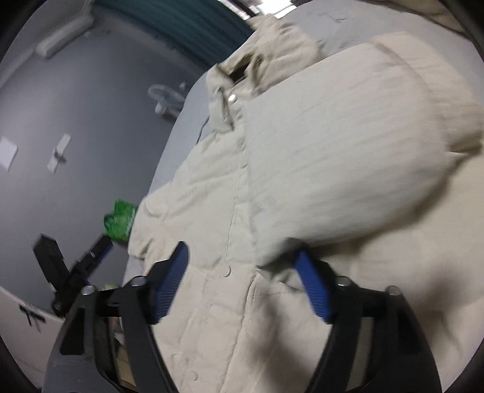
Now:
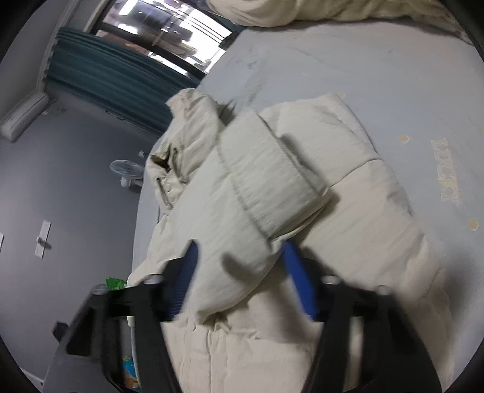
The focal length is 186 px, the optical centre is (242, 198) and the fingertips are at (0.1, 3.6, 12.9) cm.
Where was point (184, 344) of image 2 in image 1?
[201, 294]
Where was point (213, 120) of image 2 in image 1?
[312, 42]
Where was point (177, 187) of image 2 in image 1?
[246, 100]
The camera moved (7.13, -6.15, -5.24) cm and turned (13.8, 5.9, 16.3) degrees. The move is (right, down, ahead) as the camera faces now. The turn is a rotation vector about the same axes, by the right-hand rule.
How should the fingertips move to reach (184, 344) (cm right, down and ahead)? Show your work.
In image 1: (201, 294)
Lens distortion: too large to triangulate
Depth ≈ 23.3 cm
Right of the camera ≈ -10.1 cm
Down from the camera ≈ 25.1 cm
Offset = (right, down, depth) - fingertips = (-10.1, 25.1, 23.3) - (0.1, 3.6, 12.9) = (-10.2, 21.5, 10.4) cm
Between the fingers? no
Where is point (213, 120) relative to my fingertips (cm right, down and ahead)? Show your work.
In image 1: (312, 42)
Lens distortion: too large to triangulate
Depth ≈ 30.5 cm
Right of the camera ≈ -5.2 cm
Down from the camera ≈ -13.8 cm
Offset = (right, down, depth) - fingertips = (-5.2, -13.8, 30.5) - (0.1, 3.6, 12.9) = (-5.3, -17.4, 17.6) cm
Between the fingers? no
